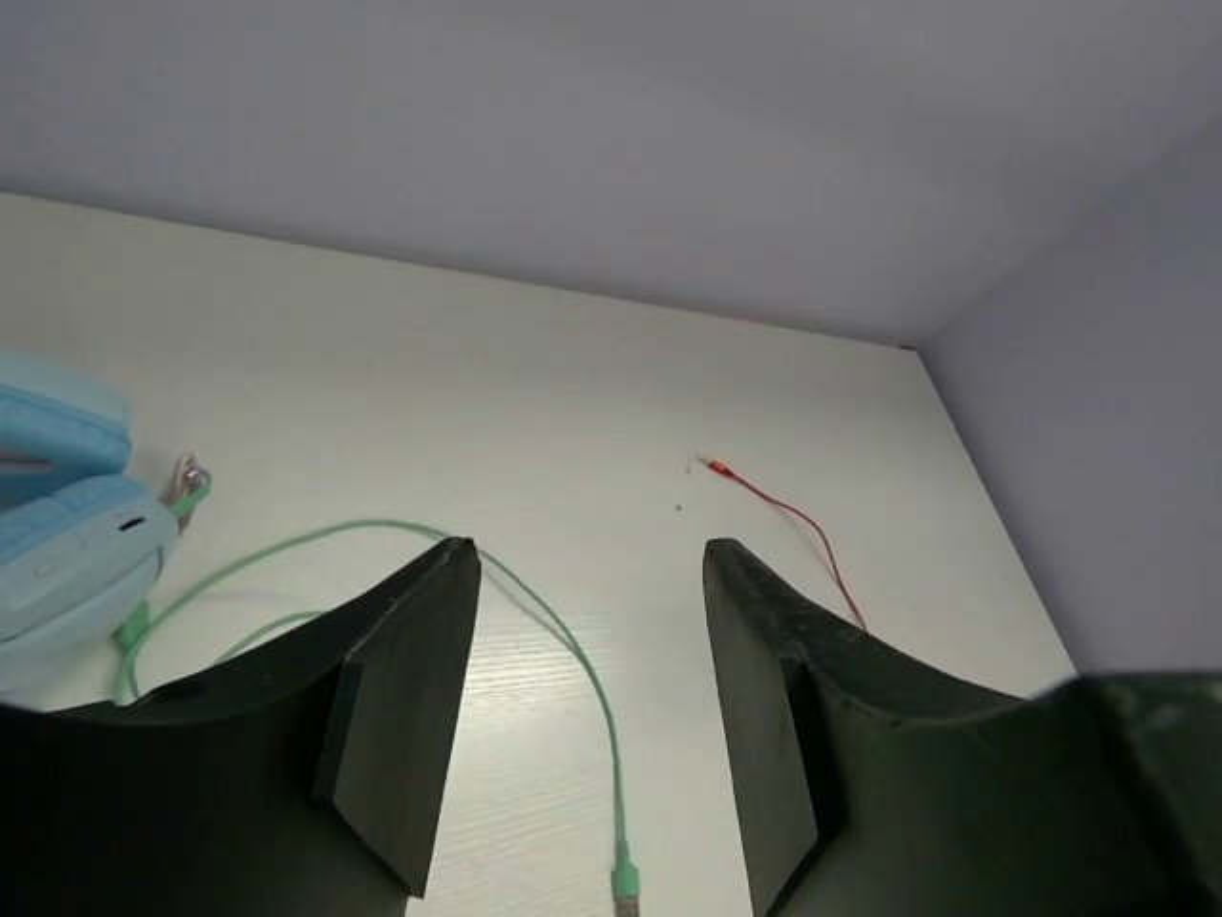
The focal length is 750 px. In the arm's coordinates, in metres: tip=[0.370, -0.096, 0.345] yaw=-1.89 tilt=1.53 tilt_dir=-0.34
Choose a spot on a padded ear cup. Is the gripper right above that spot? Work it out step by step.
Padded ear cup: pixel (62, 419)
Spot straight below the gripper: (300, 838)
Gap right in the picture ≈ -0.156 m
Gap up in the picture ≈ 0.142 m
Picture right, in the arm's axes = (cos(yaw), sin(yaw)) = (cos(-1.89), sin(-1.89)) = (-0.314, -0.949)
Picture up, in the arm's axes = (-sin(yaw), cos(yaw)) = (0.949, -0.314)
Move = gap right × picture right + gap up × picture up = -0.156 × (-0.314, -0.949) + 0.142 × (0.949, -0.314) = (0.184, 0.103) m
Goal = tip + move = (0.370, -0.096) + (0.184, 0.103) = (0.554, 0.007) m
Length of the move = √(0.184² + 0.103²) = 0.211 m
Lined up (within 0.02 m)? 0.211 ≥ 0.02, so no
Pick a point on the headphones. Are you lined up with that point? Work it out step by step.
Headphones: pixel (86, 535)
Spot straight below the gripper: (300, 838)
Gap right in the picture ≈ -0.130 m
Gap up in the picture ≈ 0.097 m
Picture right, in the arm's axes = (cos(yaw), sin(yaw)) = (cos(-1.89), sin(-1.89)) = (-0.314, -0.949)
Picture up, in the arm's axes = (-sin(yaw), cos(yaw)) = (0.949, -0.314)
Move = gap right × picture right + gap up × picture up = -0.130 × (-0.314, -0.949) + 0.097 × (0.949, -0.314) = (0.133, 0.093) m
Goal = tip + move = (0.370, -0.096) + (0.133, 0.093) = (0.503, -0.003) m
Length of the move = √(0.133² + 0.093²) = 0.162 m
Lined up (within 0.02 m)? 0.162 ≥ 0.02, so no
